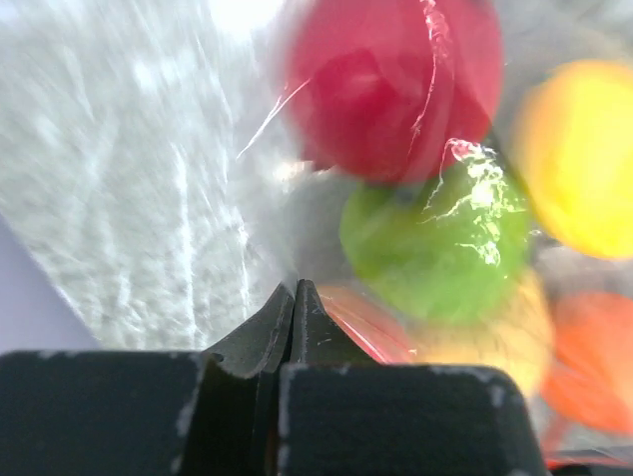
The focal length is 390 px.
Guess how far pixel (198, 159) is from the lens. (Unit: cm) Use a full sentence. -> In this image, the depth of pixel (198, 159) is roughly 21.5 cm.
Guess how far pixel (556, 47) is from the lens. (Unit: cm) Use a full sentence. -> In this image, the depth of pixel (556, 47) is roughly 17.4 cm.
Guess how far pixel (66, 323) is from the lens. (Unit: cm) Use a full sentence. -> In this image, the depth of pixel (66, 323) is roughly 29.4 cm.
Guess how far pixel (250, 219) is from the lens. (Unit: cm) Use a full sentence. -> In this image, the depth of pixel (250, 219) is roughly 23.1 cm.
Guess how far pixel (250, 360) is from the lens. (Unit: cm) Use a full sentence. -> In this image, the depth of pixel (250, 360) is roughly 7.4 cm.
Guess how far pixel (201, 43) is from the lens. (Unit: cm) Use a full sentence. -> In this image, the depth of pixel (201, 43) is roughly 18.4 cm.
